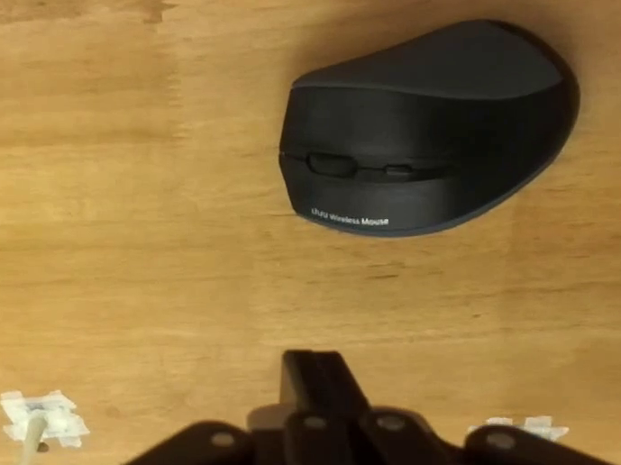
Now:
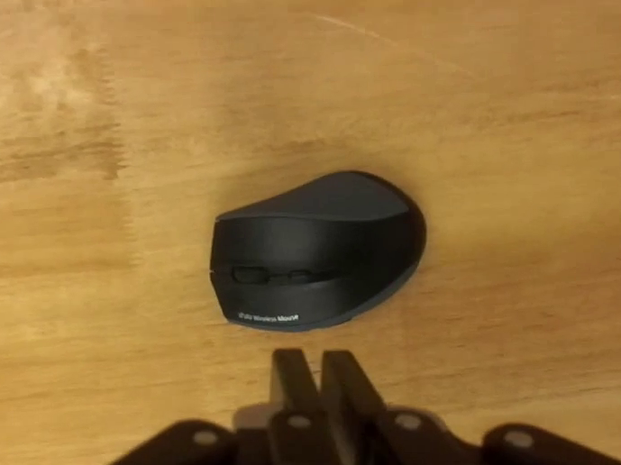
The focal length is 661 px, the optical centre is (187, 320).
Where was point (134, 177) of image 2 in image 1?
[184, 22]
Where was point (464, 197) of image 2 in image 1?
out of view
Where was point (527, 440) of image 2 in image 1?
on the gripper
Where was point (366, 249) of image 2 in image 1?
[490, 141]
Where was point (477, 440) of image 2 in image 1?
[575, 361]
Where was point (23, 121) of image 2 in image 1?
out of view
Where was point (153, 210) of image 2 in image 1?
[208, 67]
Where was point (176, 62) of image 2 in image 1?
out of view
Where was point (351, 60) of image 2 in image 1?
out of view
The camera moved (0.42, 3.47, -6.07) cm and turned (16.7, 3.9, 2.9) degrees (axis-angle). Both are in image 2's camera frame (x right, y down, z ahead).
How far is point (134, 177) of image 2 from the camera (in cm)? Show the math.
Match in image 1: (184, 22)
Lens distortion: small
With the camera's turn undone = (184, 22) rotated by (-16.7, -3.9, -2.9) degrees = (131, 233)
Parallax in y = 233 - 177 = 56 px
Pixels from centre = 233 - 320 = -87 px
Depth = (focal length * move down - pixels from centre * move ahead) / parallax = (661 * 3.47 - (-87) * (-6.07)) / 56 = (2293.67 - 528.09) / 56 = 1765.58 / 56 = 31.5 cm
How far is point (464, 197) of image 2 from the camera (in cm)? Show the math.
Match in image 1: out of view, so can't triangulate
Depth by eye ~ 32.0 cm
